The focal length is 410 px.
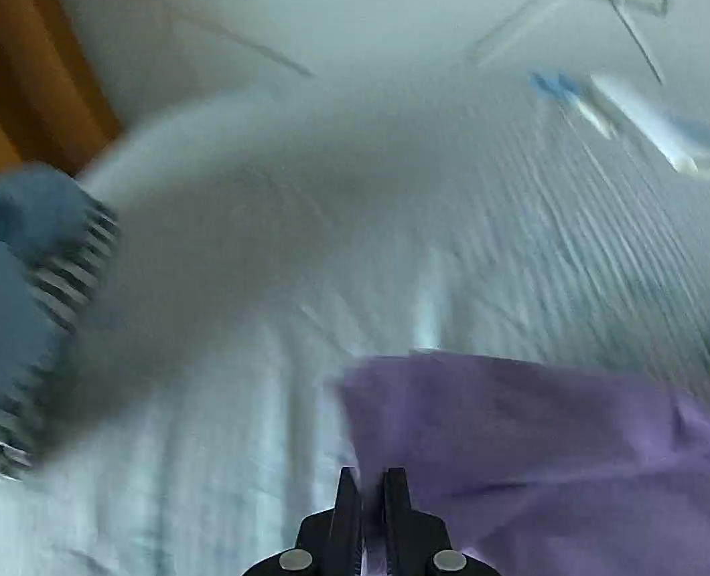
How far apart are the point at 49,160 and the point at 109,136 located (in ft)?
0.373

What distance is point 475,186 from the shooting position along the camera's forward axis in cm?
27.3

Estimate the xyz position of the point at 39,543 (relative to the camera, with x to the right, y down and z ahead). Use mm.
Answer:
(-196, 139, 157)

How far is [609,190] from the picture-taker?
260 millimetres

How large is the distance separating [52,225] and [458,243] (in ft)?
0.945

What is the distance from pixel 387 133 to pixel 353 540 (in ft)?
1.044

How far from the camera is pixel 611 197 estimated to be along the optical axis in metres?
0.255

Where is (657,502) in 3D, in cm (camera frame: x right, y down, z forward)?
(13.3, 8.6, 12.5)

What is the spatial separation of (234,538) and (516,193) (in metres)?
0.266

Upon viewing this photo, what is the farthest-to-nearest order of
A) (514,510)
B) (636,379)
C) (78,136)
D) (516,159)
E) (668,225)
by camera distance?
(78,136), (516,159), (668,225), (636,379), (514,510)

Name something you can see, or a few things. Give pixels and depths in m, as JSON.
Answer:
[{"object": "pale blue-white bedsheet", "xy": [257, 279], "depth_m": 0.247}]

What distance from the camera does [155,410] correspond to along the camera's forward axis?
20.1 cm

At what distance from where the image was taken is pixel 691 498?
4.79 inches

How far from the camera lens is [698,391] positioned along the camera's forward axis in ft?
0.521

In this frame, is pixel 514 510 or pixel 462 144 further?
pixel 462 144

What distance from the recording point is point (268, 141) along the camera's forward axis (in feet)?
1.167

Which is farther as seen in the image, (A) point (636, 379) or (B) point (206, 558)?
(A) point (636, 379)

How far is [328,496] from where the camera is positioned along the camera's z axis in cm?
16.1
